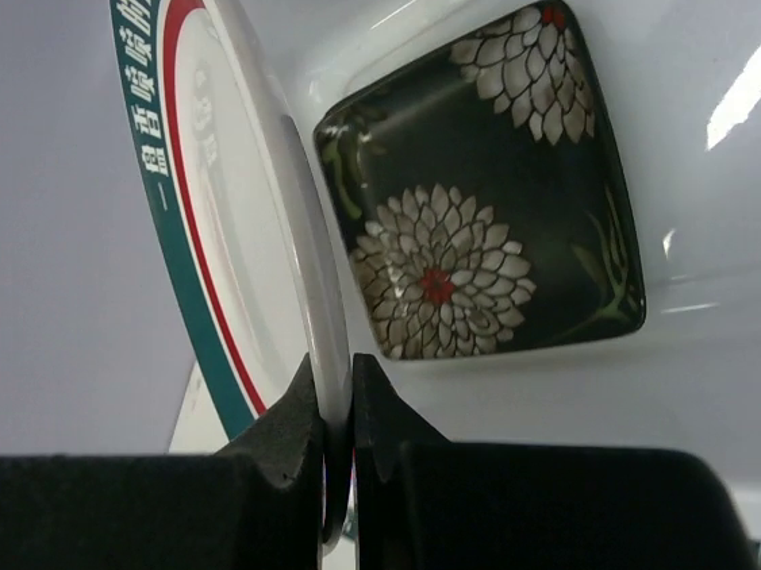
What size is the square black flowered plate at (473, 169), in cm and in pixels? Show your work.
Real size ≈ 19.4 cm
Opposite edges: (438, 50), (526, 349)
Size in pixels = sqrt((526 - 438)^2 + (349 - 50)^2) = 312 px
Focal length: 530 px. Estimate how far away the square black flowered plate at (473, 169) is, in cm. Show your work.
Distance from the camera = focal length * real size / size in pixels = 530 * 19.4 / 312 = 33.0 cm
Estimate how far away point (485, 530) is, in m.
0.032
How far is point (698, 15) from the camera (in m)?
0.268
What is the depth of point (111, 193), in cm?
42.6
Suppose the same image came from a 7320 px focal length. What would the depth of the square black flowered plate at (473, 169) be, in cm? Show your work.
Distance from the camera = focal length * real size / size in pixels = 7320 * 19.4 / 312 = 455.2 cm
